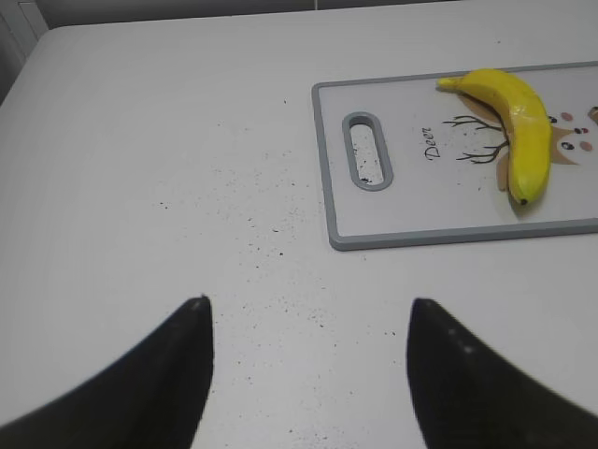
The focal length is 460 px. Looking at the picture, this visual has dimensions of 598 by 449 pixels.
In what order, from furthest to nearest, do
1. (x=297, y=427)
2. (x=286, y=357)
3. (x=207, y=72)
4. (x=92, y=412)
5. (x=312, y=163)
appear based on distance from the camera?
(x=207, y=72) > (x=312, y=163) > (x=286, y=357) > (x=297, y=427) > (x=92, y=412)

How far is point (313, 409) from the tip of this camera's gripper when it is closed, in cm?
22.1

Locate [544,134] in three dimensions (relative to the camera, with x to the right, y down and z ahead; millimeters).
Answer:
(219, -69, 419)

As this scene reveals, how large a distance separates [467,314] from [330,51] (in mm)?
371

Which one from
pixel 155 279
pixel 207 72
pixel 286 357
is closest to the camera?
pixel 286 357

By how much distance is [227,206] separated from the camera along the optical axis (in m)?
0.431

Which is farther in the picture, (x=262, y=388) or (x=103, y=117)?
(x=103, y=117)

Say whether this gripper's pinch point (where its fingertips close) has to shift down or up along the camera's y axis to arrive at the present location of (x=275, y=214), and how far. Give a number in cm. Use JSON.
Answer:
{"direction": "up", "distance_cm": 2.9}

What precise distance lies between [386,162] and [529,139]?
12.7cm

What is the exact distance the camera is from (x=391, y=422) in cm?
30.8

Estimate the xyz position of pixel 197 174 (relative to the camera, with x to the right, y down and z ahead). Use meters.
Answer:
(-0.104, -0.036, 0.457)

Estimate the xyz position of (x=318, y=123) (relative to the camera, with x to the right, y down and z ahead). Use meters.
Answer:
(0.017, -0.094, 0.491)

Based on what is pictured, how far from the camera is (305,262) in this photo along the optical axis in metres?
0.389

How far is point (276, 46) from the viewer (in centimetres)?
59.3

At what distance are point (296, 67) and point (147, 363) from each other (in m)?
0.519

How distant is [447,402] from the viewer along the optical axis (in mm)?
94

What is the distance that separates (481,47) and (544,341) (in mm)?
379

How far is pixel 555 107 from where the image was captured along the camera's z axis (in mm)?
486

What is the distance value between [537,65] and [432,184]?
24.2 centimetres

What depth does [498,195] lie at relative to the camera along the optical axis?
41.5 centimetres

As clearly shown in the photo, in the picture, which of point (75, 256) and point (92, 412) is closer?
point (92, 412)

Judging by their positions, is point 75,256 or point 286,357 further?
point 75,256

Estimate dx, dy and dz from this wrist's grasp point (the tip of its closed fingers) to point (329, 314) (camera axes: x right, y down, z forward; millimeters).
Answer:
(19, 49, 238)

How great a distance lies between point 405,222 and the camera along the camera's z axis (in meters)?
0.403

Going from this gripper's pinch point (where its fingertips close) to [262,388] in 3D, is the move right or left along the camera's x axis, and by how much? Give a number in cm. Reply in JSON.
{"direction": "left", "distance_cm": 3.1}

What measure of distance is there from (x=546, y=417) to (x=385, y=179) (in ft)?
1.221

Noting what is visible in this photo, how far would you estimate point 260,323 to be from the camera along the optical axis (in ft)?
1.168
